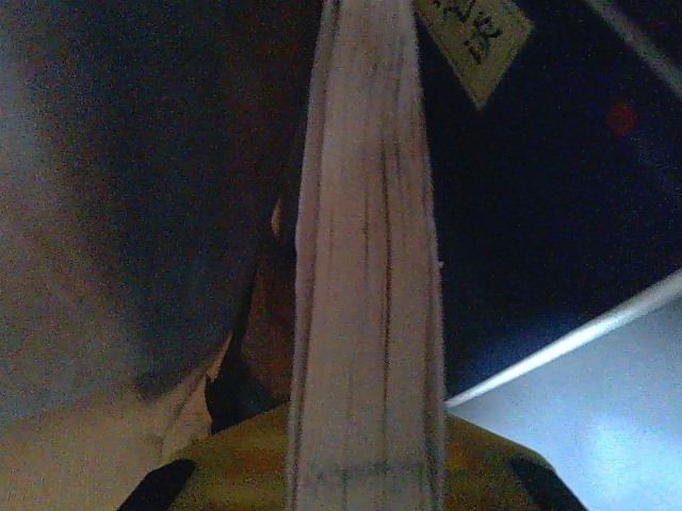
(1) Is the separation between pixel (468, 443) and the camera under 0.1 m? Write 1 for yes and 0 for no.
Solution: 1
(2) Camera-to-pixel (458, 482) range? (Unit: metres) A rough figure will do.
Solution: 0.06 m
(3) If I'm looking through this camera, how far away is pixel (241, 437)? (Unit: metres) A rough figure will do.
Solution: 0.07 m
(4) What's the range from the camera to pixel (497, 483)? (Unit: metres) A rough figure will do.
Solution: 0.06 m
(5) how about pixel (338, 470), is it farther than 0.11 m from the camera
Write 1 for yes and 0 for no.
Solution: 0
